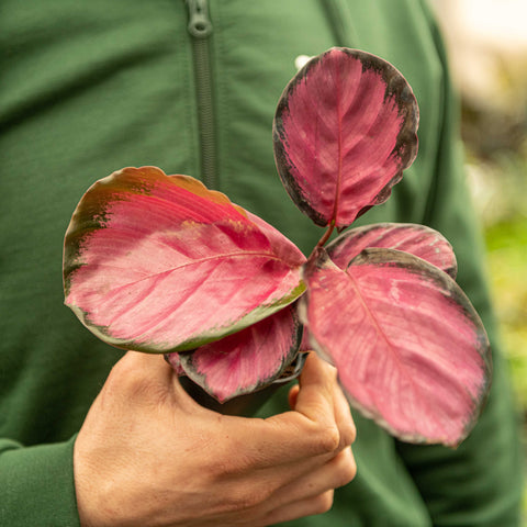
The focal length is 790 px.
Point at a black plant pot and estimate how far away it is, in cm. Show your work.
Location: (248, 399)
Opposite edges: (197, 402), (301, 371)
Apparent span = √((301 - 197)² + (402 - 371)²) = 109 px
True span ≈ 4.8 cm
Depth = focal length · true span / apparent span = 790 · 4.8 / 109 = 34.8 cm
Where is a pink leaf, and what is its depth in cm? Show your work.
Location: (171, 264)
Opposite edges: (66, 248), (303, 286)
Apparent span = √((303 - 66)² + (286 - 248)²) = 240 px
True span ≈ 8.5 cm
Depth = focal length · true span / apparent span = 790 · 8.5 / 240 = 28.0 cm
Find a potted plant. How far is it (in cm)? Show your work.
Location: (281, 292)
Opposite edges: (74, 220), (469, 302)
Apparent span = √((469 - 74)² + (302 - 220)²) = 403 px
True span ≈ 14.2 cm
Depth = focal length · true span / apparent span = 790 · 14.2 / 403 = 27.8 cm
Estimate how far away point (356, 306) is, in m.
0.269
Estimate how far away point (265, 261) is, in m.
0.286
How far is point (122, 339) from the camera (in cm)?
26.5
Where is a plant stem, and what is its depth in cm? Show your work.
Location: (323, 239)
Opposite edges: (309, 259), (334, 222)
Apparent span = √((334 - 309)² + (259 - 222)²) = 45 px
True span ≈ 1.7 cm
Depth = focal length · true span / apparent span = 790 · 1.7 / 45 = 29.8 cm
